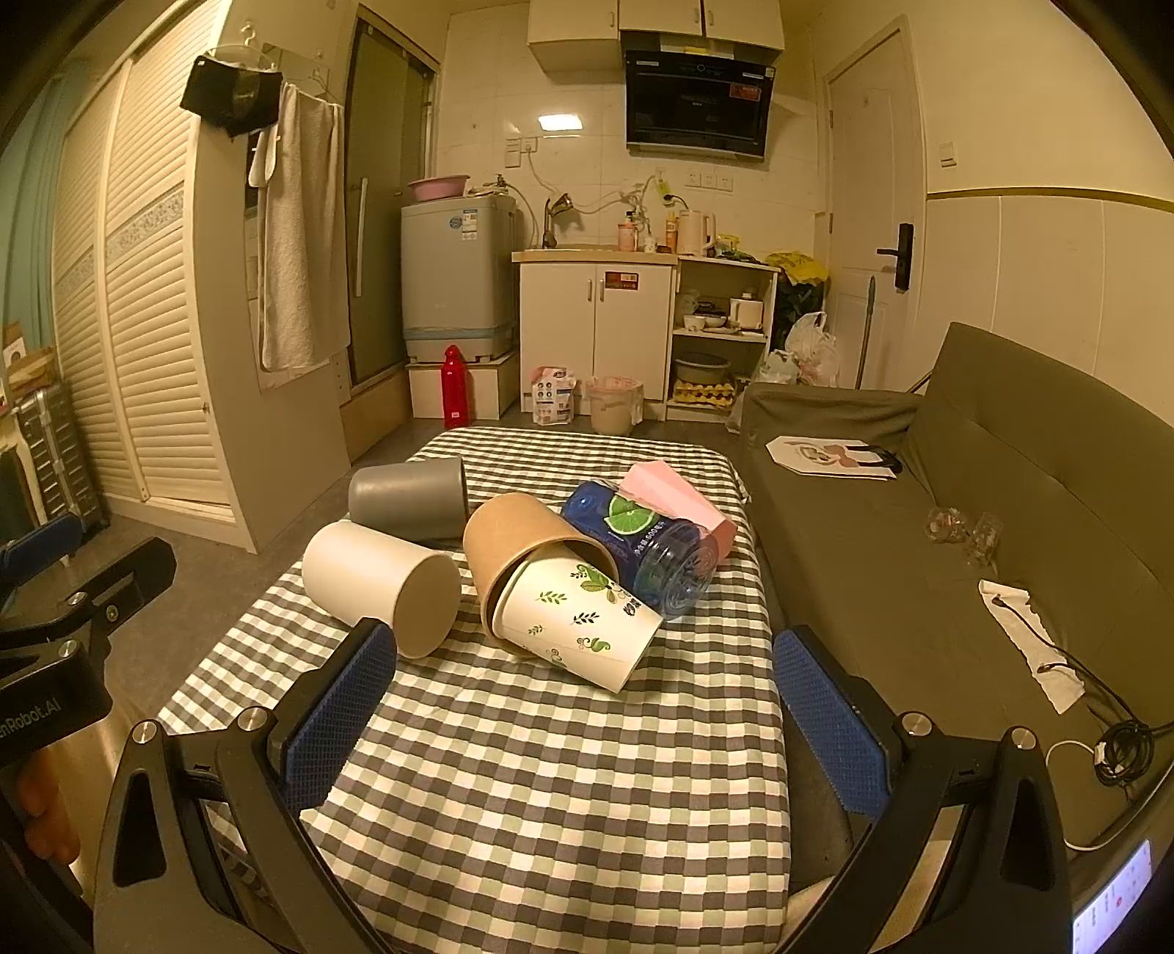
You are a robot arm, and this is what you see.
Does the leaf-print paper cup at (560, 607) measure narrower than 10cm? Yes.
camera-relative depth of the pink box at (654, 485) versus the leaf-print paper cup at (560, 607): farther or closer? Farther.
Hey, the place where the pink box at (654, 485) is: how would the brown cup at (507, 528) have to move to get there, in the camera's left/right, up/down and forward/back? Right 10.4cm, up 2.7cm, forward 9.4cm.
